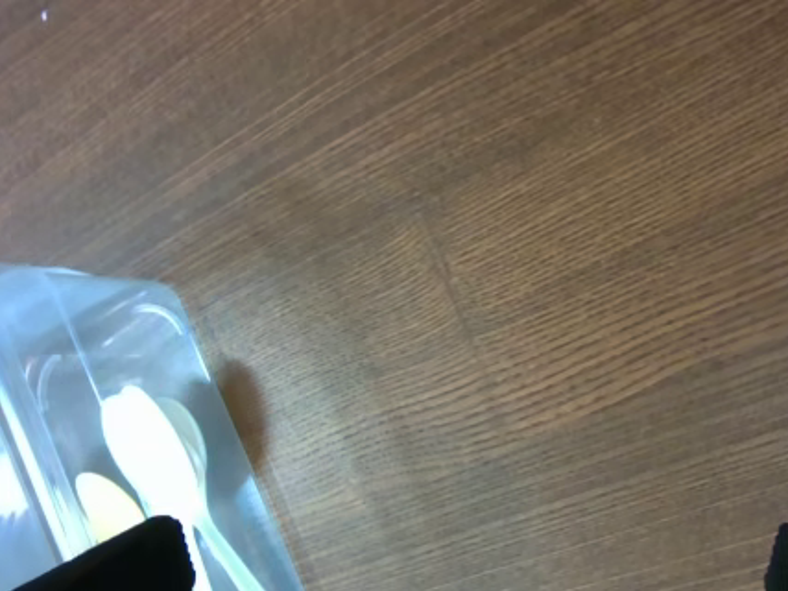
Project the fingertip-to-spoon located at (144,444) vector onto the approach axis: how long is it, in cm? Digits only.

14.0

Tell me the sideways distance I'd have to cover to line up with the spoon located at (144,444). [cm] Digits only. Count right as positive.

-14.5

